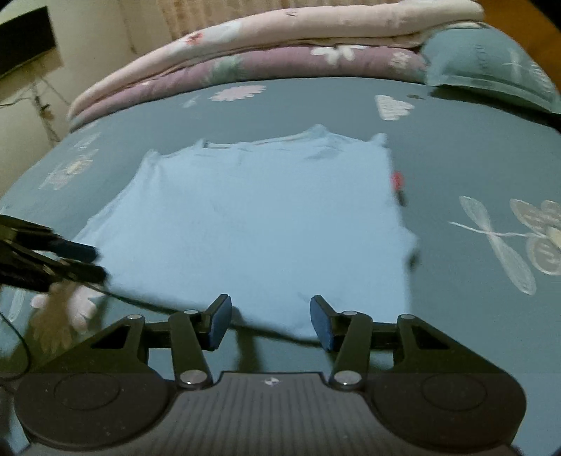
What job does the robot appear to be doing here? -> Folding or spreading a cloth
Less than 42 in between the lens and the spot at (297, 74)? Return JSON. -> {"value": true}
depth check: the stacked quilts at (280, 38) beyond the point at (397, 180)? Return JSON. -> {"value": true}
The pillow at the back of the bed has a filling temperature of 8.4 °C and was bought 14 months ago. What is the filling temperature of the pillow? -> The pillow's filling temperature is 8.4 °C.
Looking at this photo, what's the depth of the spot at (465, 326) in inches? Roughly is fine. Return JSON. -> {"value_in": 6}
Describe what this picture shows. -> A light blue cloth lies on a bed with a floral grey-blue sheet, with black grippers close to it and folded bedding and a pillow behind.
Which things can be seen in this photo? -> Bed, light blue cloth, folded bedding, pillow, black grippers
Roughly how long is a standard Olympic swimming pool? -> 50 metres
